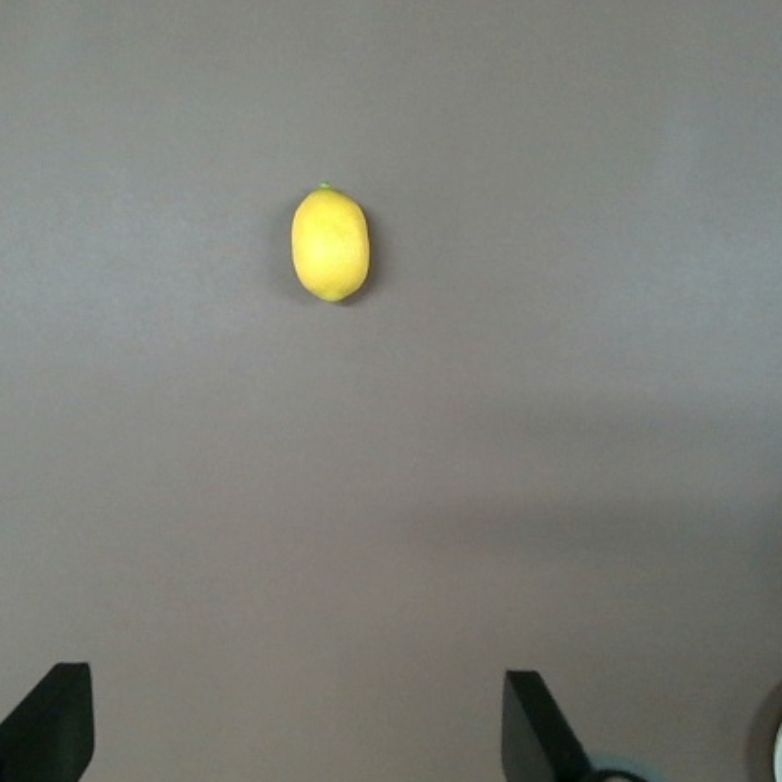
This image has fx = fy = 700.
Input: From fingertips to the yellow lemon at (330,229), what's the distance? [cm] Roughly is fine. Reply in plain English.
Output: Measured from the fingertips, the yellow lemon at (330,229) is 43 centimeters away.
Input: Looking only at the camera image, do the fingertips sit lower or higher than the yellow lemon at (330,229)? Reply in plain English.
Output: The fingertips are lower in the camera image.
